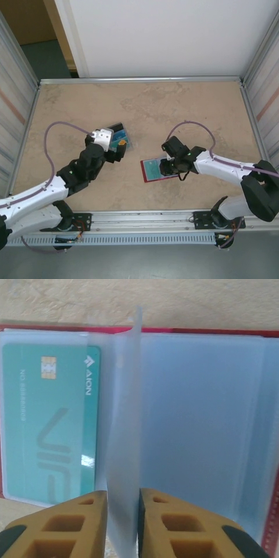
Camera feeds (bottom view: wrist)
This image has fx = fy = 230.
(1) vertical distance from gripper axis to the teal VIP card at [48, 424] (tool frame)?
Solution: Up: 14 mm
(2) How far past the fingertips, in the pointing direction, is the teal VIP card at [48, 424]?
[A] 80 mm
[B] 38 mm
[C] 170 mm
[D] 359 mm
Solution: B
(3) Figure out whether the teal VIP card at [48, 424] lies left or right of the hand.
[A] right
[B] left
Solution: B
